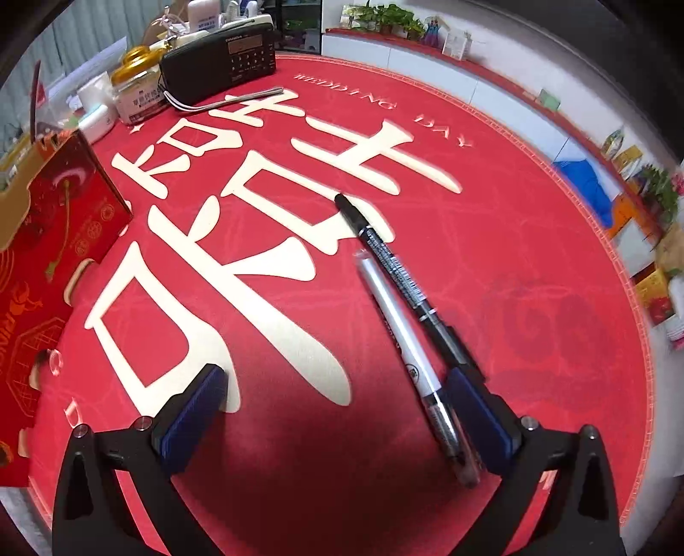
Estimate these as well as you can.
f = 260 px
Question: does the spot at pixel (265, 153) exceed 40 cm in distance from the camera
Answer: No.

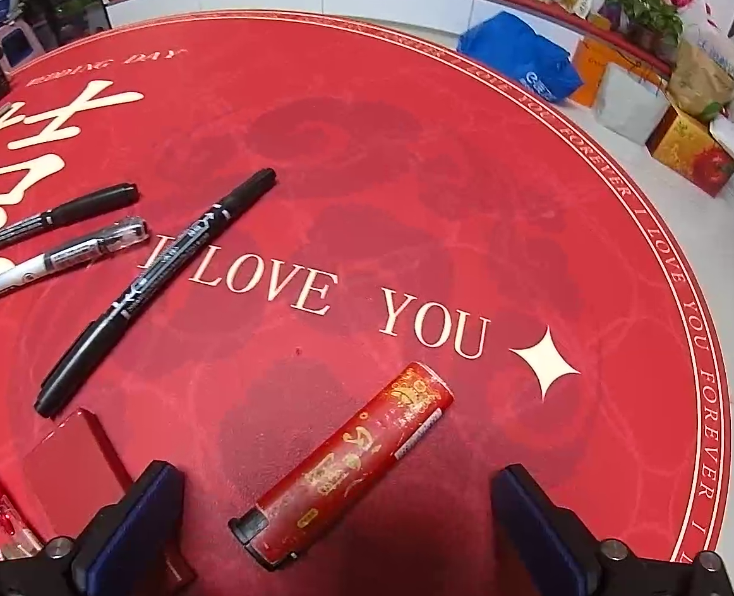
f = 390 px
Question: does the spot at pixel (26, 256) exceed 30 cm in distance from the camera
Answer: No.

